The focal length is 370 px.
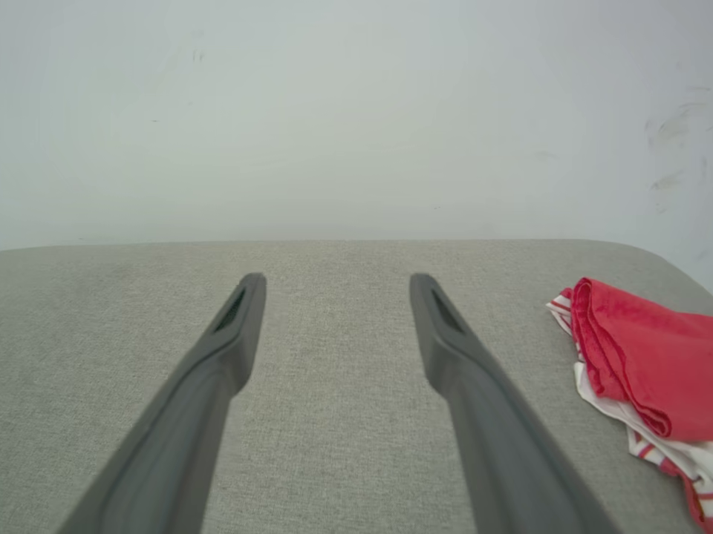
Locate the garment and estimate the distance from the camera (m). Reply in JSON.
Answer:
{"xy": [683, 377], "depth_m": 0.258}

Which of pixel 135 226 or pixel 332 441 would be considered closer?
pixel 332 441

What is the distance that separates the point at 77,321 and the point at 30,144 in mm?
527

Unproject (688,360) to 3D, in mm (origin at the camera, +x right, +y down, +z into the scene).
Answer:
(242, 69, 271)

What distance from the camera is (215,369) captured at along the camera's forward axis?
7.4cm

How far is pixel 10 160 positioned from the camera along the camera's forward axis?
66.8 cm

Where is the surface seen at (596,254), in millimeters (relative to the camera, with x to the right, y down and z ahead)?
(299, -15, 468)

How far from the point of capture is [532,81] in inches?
21.24

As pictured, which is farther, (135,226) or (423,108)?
(135,226)

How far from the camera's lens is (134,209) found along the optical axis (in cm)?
70.1

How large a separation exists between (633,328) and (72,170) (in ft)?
2.94

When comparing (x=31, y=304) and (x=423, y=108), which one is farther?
(x=423, y=108)

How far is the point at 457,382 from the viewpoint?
79mm

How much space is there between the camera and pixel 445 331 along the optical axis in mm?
87

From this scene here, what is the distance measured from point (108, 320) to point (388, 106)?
1.588ft

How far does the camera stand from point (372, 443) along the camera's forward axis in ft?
0.82

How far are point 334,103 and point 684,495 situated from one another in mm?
581

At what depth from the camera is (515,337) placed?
0.33m
